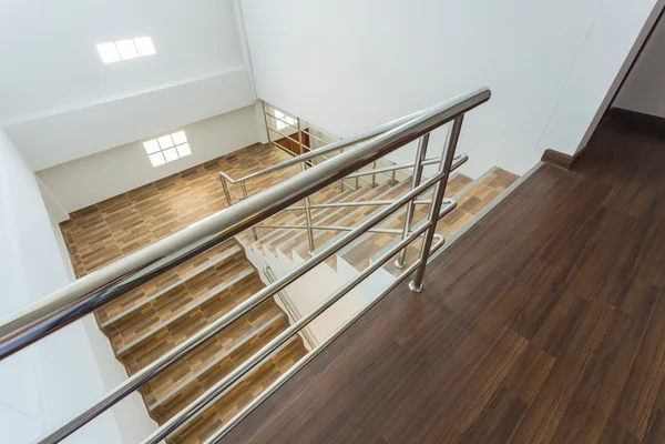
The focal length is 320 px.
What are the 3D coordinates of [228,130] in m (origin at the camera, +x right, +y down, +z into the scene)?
(-2.09, -1.85, 6.51)

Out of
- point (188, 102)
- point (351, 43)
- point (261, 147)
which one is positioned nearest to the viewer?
point (351, 43)

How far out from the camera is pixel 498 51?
7.63ft

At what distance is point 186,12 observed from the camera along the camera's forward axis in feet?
16.5

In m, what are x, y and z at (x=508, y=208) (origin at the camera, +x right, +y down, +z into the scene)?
(0.97, -0.08, 1.78)

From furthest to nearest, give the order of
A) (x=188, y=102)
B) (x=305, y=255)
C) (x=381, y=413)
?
(x=188, y=102) > (x=305, y=255) > (x=381, y=413)

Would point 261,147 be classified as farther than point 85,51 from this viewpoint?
Yes

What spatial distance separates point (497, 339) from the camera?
3.79 feet

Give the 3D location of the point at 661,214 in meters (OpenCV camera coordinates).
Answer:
(1.75, -0.04, 1.72)

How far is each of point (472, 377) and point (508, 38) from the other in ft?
7.45

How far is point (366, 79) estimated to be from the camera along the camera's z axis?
359cm

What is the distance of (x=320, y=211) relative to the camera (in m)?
4.36

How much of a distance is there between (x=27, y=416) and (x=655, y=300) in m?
2.43

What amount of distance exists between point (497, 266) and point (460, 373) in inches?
22.2

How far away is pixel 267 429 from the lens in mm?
950

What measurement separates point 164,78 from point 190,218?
232 cm

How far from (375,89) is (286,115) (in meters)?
2.84

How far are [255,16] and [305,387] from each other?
5.47 meters

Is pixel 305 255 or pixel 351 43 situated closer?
pixel 305 255

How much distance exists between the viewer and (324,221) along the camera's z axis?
3605 millimetres

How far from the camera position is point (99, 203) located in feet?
18.2

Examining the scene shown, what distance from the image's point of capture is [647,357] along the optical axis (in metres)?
1.11

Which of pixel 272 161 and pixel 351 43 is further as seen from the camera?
pixel 272 161
